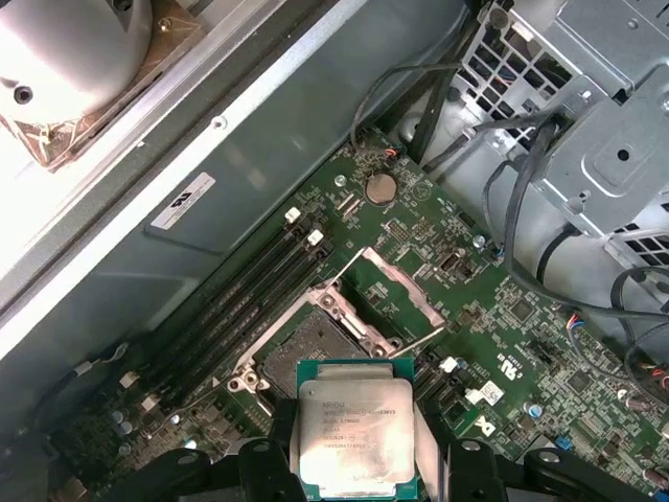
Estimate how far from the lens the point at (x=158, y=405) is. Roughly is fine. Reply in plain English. By my estimate, the point at (x=158, y=405) is 10 inches from the camera.
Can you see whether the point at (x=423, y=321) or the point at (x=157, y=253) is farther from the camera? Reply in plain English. From the camera's viewpoint, the farther of the point at (x=423, y=321) and the point at (x=157, y=253) is the point at (x=423, y=321).
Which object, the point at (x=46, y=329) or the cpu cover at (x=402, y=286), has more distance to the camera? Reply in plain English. Of the point at (x=46, y=329) and the cpu cover at (x=402, y=286), the one farther from the camera is the cpu cover at (x=402, y=286).
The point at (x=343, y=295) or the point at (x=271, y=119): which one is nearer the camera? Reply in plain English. Of the point at (x=343, y=295) and the point at (x=271, y=119), nearest the camera position is the point at (x=271, y=119).
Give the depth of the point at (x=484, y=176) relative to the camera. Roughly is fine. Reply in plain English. The distance from the camera to the point at (x=484, y=176) is 12 inches.
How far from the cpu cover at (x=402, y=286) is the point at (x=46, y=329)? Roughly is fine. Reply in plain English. distance from the point at (x=46, y=329) to the cpu cover at (x=402, y=286) is roughly 8 inches
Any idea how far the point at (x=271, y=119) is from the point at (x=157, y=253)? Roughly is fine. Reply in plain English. The 3D distance between the point at (x=271, y=119) and the point at (x=157, y=253) comes to 3 inches.
